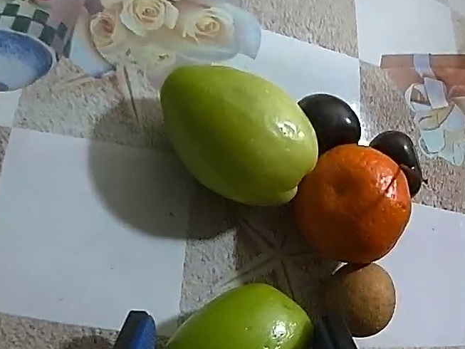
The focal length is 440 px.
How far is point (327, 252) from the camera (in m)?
0.140
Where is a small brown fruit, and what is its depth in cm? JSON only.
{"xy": [362, 291], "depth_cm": 13.7}
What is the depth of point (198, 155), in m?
0.129
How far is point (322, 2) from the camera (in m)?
0.183
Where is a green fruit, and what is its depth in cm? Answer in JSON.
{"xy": [239, 134], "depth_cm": 12.3}
